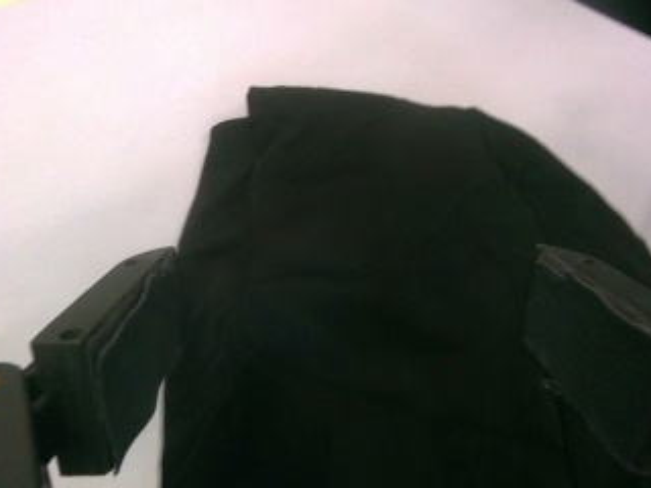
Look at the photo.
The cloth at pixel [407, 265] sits 19.4cm from the camera.
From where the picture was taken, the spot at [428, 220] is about 21.1cm away.
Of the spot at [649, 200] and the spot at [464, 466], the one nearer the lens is the spot at [464, 466].
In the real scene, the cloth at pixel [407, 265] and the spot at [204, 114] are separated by 14.3cm, point to point.
